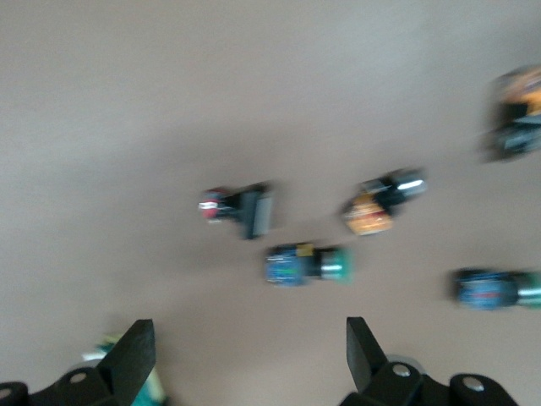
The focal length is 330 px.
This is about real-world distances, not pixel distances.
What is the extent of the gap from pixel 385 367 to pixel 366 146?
23.6 cm

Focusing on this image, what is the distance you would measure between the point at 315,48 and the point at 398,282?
0.823 feet

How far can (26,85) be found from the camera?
0.308 m

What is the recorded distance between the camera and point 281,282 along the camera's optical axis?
328mm

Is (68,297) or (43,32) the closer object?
(43,32)

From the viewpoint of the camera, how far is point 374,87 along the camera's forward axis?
0.294 m

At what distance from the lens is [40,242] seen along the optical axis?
0.357 m

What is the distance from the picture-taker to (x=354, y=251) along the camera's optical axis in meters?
0.343

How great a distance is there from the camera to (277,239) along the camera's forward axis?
13.48 inches

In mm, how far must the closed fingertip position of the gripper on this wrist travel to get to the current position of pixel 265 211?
157

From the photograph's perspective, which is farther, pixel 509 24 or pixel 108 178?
pixel 108 178

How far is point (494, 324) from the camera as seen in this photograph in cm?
36.1

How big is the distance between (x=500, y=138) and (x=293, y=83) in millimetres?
195

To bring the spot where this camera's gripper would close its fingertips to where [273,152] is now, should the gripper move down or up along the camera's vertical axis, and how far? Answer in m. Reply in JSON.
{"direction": "up", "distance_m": 0.109}

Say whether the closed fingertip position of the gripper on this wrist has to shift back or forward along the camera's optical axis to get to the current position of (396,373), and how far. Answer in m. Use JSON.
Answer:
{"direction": "back", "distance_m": 0.062}

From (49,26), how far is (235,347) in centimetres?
37.7

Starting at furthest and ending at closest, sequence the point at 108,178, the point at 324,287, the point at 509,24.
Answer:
the point at 324,287
the point at 108,178
the point at 509,24

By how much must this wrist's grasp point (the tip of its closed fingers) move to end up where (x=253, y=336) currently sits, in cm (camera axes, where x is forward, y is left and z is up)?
(21.7, 1.2, -9.4)

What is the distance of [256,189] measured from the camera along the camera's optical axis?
0.308m

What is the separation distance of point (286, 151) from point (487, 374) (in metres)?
0.353

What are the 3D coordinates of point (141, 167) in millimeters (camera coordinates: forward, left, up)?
(326, 131, 37)

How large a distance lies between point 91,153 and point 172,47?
0.132 metres

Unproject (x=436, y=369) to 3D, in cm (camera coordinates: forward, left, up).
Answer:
(38.3, -19.4, -19.5)

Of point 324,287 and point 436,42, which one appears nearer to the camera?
point 436,42

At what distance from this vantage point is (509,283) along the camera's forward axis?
317mm

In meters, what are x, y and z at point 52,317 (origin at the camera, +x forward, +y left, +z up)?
(0.386, 0.262, -0.135)

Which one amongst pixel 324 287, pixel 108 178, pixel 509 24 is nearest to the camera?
pixel 509 24
